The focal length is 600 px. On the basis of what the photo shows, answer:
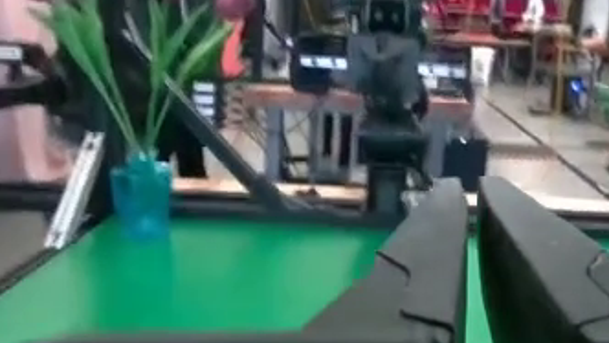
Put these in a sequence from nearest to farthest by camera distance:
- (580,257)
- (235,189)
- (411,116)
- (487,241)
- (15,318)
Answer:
(580,257) → (487,241) → (15,318) → (411,116) → (235,189)

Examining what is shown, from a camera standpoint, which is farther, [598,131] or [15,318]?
[598,131]

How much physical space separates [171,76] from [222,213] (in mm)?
197

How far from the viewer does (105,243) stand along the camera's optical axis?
75.9cm

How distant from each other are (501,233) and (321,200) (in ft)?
2.578

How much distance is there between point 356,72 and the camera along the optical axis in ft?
1.969

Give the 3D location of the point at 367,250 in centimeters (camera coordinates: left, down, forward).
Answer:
(-7.8, 9.4, 72.9)

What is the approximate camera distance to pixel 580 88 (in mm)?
5134

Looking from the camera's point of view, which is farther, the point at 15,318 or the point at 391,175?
the point at 391,175

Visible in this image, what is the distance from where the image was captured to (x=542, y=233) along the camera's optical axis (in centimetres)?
7.8

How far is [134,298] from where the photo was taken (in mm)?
624

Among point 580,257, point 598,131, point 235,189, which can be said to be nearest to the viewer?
point 580,257

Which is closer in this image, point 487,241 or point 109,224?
point 487,241

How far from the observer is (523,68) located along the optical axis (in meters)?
5.263

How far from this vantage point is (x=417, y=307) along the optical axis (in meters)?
0.063

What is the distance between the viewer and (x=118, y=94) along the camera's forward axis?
76.8 centimetres

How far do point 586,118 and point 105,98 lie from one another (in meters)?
5.339

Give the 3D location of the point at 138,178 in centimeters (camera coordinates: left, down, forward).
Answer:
(19.2, 0.6, 75.2)

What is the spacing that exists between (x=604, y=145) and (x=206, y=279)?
4844mm

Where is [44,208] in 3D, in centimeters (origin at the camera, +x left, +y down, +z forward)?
(34.5, 4.6, 88.1)

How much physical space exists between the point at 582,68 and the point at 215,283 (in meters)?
5.250

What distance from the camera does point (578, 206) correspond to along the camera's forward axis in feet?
2.808

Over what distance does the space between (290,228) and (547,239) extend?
738 mm
